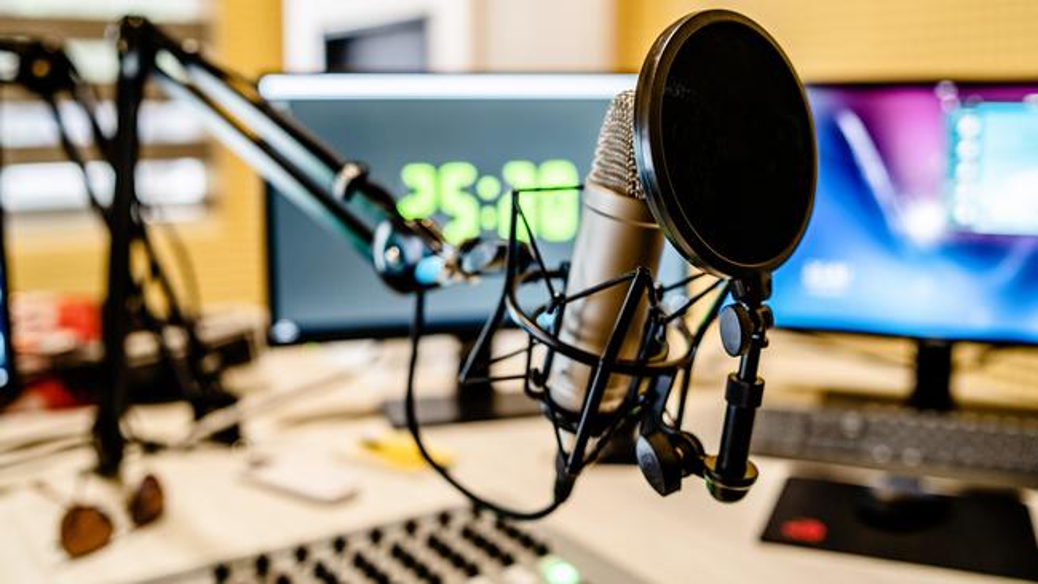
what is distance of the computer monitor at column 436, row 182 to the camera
Roughly 175.0 cm from the viewpoint.
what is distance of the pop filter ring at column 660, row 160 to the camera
Roughly 81.7 cm from the viewpoint.
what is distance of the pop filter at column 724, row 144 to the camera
Roughly 85.0 cm from the viewpoint.
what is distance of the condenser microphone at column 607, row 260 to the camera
Roughly 93.5 cm from the viewpoint.
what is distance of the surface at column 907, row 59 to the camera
Roughly 213.8 cm from the viewpoint.
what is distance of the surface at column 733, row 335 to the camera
Roughly 85.7 cm from the viewpoint.
